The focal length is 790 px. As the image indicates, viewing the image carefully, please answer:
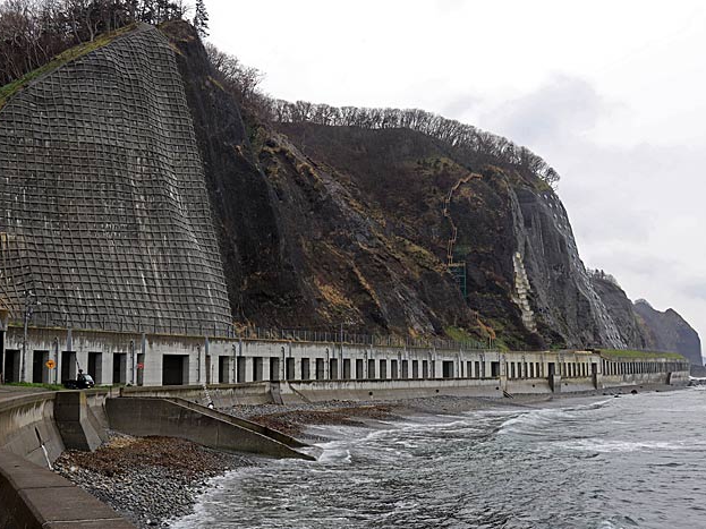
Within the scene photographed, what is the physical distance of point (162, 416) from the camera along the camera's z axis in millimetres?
32382

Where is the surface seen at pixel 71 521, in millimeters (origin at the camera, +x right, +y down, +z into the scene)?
(-2390, 2188, 6782)

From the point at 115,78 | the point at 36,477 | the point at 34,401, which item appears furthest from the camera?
the point at 115,78

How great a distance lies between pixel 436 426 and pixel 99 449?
30.8 meters

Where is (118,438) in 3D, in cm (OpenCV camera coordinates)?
(-876, 652, 2977)

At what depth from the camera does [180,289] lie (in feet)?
197

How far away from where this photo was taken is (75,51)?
72.5 metres

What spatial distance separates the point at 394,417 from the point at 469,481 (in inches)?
1121

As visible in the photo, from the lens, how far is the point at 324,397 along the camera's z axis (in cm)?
6204

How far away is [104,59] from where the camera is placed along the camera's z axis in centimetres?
6798

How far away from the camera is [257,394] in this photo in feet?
169

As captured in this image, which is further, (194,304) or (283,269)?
(283,269)

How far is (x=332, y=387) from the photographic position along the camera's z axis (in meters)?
64.0

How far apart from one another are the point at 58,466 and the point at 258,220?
5787 centimetres

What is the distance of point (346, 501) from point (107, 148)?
4625 cm

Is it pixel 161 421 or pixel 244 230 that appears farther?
pixel 244 230

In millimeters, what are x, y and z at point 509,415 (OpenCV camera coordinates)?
(13463, 12977, 68037)

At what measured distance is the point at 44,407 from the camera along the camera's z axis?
79.9 feet

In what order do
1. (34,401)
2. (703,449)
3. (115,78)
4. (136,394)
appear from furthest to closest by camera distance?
(115,78) → (703,449) → (136,394) → (34,401)

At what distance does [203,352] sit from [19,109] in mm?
24482

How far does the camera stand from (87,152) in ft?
201

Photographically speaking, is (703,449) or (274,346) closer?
(703,449)

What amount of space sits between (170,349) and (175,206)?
56.4 feet
